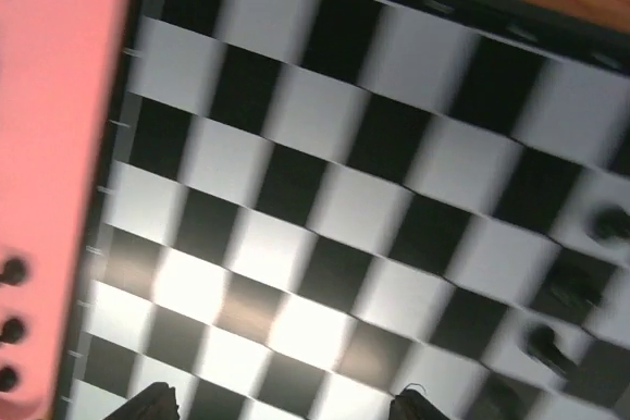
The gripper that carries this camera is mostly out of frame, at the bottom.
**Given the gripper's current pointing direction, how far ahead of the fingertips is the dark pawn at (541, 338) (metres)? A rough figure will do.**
0.08 metres

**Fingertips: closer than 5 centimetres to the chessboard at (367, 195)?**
no

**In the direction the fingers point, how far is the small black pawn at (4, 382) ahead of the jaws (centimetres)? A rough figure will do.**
13 centimetres

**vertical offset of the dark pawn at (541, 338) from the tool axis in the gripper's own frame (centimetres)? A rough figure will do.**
down: 4 centimetres

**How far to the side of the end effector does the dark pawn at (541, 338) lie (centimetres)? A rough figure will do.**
right: 11 centimetres

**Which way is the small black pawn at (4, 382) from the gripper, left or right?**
left

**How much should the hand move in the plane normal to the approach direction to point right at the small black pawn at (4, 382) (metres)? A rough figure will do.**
left: 0.17 metres, down: 0.11 metres

